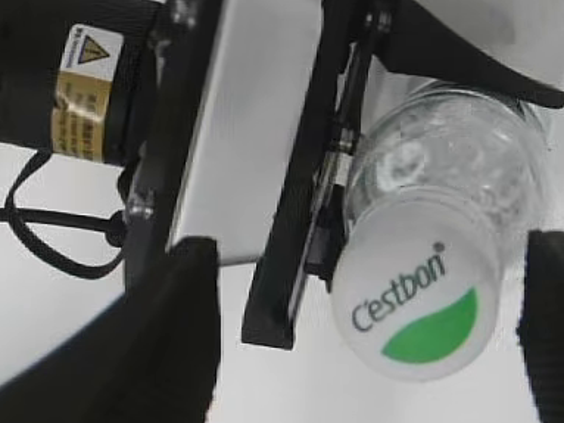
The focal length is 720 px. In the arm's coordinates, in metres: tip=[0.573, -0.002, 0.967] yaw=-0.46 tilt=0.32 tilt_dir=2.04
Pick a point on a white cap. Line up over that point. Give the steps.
White cap: at (417, 273)
Going straight down, the gripper lands at: (385, 265)
Error right in the image ~ 0.006 m
Error up in the image ~ -0.001 m
Image right, in the arm's axes = (cos(yaw), sin(yaw)) = (cos(-0.46), sin(-0.46)) = (0.896, -0.444)
Image up, in the arm's axes = (-sin(yaw), cos(yaw)) = (0.444, 0.896)
Move = error right * image right + error up * image up = 0.006 * (0.896, -0.444) + (-0.001) * (0.444, 0.896) = (0.005, -0.004) m
New position = tip + move = (0.573, -0.002) + (0.005, -0.004) = (0.578, -0.006) m
Distance to move = sqrt(0.005**2 + (-0.004)**2) = 0.006 m
Already lined up (within 0.02 m)? 0.006 < 0.02, so yes
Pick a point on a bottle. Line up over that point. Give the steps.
Bottle: at (443, 195)
Going straight down, the gripper lands at: (385, 265)
Error right in the image ~ 0.008 m
Error up in the image ~ 0.008 m
Image right, in the arm's axes = (cos(yaw), sin(yaw)) = (cos(-0.46), sin(-0.46)) = (0.896, -0.444)
Image up, in the arm's axes = (-sin(yaw), cos(yaw)) = (0.444, 0.896)
Move = error right * image right + error up * image up = 0.008 * (0.896, -0.444) + 0.008 * (0.444, 0.896) = (0.011, 0.004) m
New position = tip + move = (0.573, -0.002) + (0.011, 0.004) = (0.584, 0.002) m
Distance to move = sqrt(0.011**2 + 0.004**2) = 0.012 m
Already lined up (within 0.02 m)? 0.012 < 0.02, so yes
